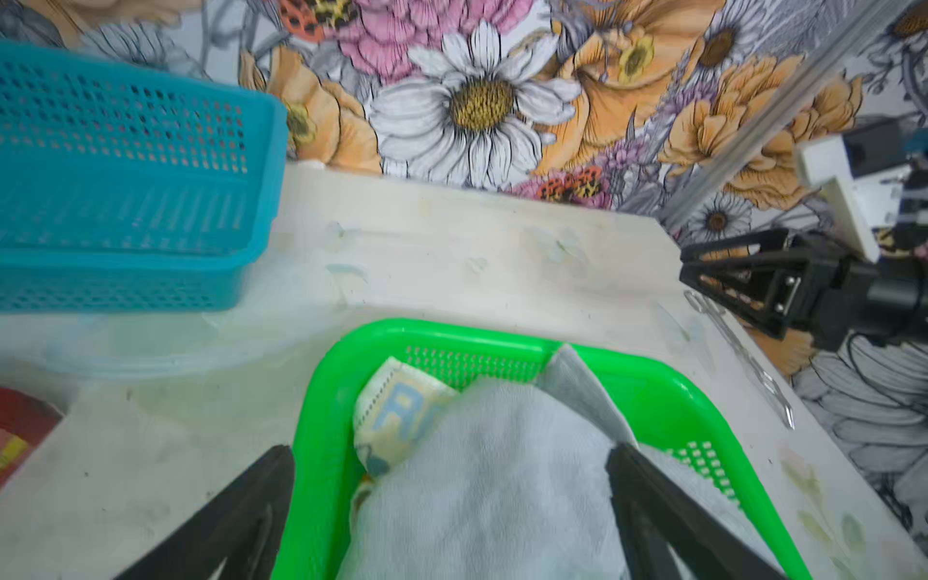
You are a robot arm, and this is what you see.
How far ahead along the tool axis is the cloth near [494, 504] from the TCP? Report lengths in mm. 69
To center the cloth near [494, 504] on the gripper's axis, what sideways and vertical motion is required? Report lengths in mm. right: 30; down: 134
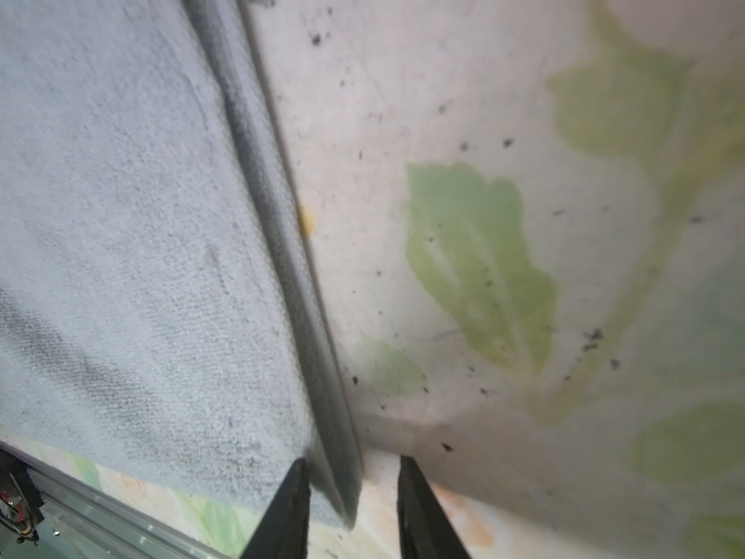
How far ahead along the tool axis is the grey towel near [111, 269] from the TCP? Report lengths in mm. 41
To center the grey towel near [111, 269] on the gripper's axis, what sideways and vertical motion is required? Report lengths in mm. left: 83; up: 46
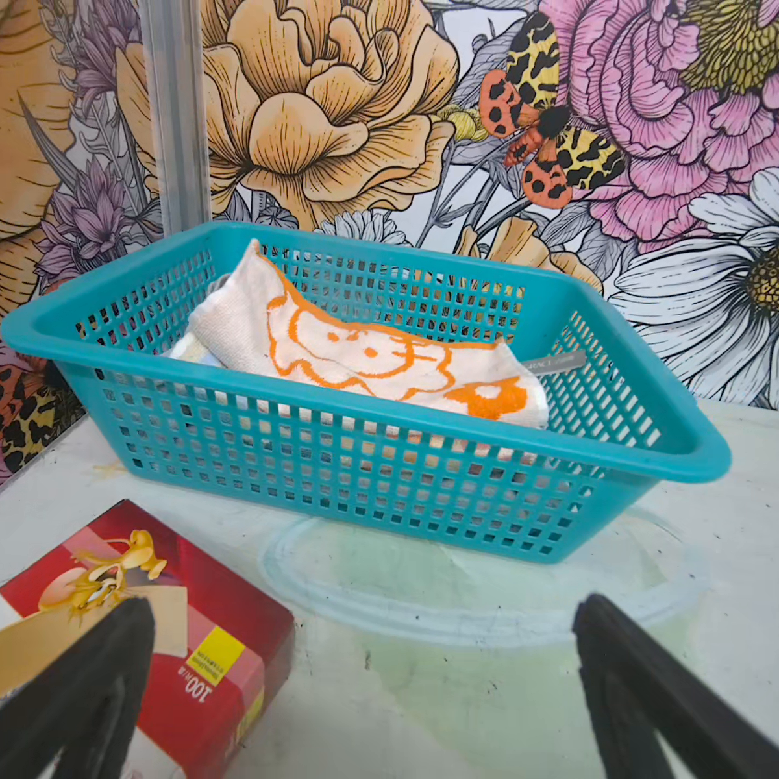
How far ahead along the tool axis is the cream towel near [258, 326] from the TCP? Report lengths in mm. 220
